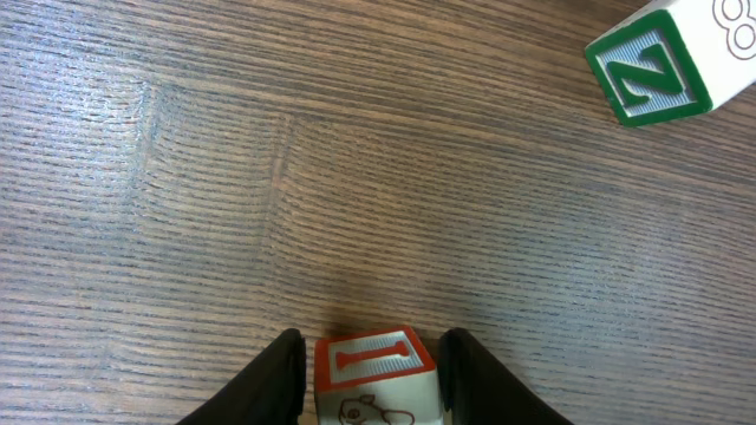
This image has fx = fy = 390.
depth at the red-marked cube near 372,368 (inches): 4
